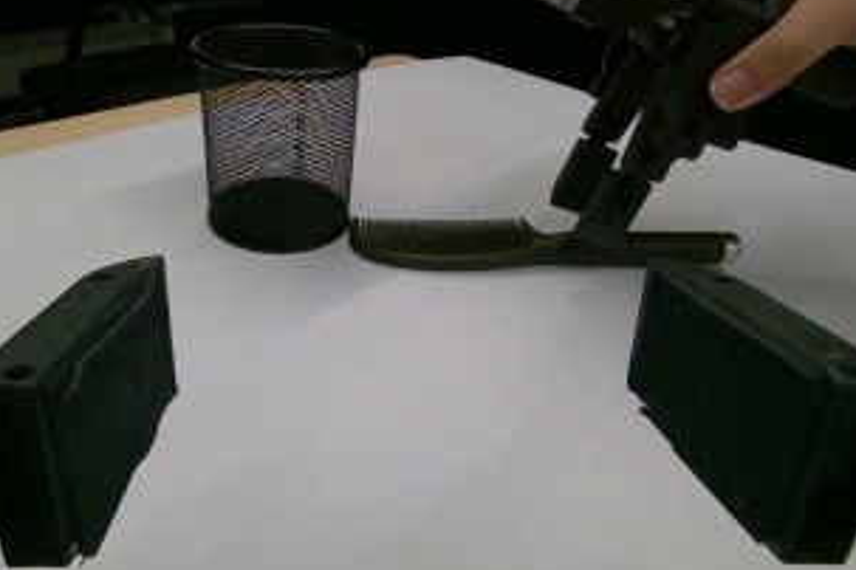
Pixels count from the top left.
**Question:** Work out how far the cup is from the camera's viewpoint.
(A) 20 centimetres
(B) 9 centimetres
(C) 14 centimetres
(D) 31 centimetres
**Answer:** D

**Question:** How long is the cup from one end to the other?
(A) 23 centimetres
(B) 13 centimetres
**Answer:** B

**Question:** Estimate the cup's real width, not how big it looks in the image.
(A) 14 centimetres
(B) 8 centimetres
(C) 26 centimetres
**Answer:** B

